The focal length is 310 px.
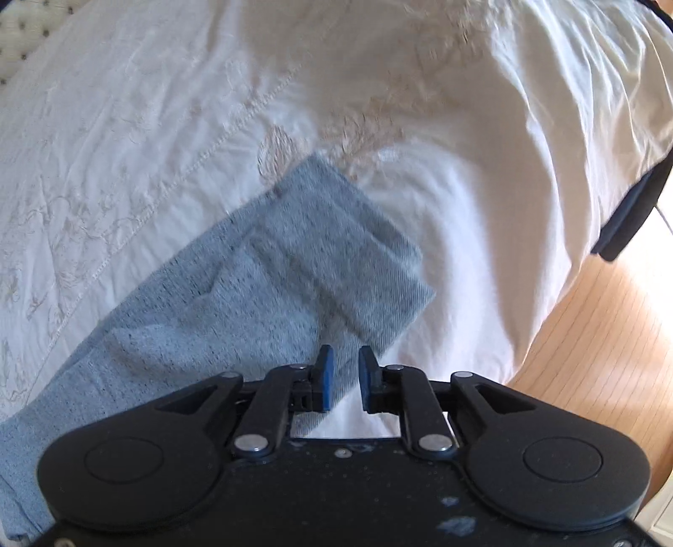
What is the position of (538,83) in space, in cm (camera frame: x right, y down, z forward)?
(16.8, -17.0, 19.1)

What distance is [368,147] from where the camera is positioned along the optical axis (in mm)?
257

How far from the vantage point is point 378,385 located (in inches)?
3.85

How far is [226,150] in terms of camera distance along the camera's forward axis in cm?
28.8

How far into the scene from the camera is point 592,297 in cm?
82.8

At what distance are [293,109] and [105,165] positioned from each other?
0.924 feet

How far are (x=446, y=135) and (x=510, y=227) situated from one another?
9.6cm

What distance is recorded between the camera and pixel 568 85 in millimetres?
180

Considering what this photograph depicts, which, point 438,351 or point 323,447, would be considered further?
point 438,351

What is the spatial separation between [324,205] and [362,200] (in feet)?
0.10

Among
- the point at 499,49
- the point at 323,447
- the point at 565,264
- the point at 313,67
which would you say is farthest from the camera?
the point at 313,67

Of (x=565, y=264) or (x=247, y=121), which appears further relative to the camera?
(x=247, y=121)

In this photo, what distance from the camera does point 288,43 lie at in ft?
1.01

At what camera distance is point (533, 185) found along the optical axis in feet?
0.71

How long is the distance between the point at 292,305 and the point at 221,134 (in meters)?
0.21

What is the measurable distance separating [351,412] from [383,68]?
11.99 inches

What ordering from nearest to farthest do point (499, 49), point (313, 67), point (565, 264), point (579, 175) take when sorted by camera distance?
point (499, 49) → point (579, 175) → point (565, 264) → point (313, 67)

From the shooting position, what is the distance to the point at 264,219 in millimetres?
252

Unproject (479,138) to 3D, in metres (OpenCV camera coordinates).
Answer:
(0.115, -0.120, 0.228)

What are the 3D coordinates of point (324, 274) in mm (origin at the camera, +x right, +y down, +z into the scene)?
(-15, -3, 227)

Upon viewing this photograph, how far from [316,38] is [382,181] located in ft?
0.71

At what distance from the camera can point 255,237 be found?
247mm

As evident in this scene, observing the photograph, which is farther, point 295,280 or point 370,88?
point 370,88
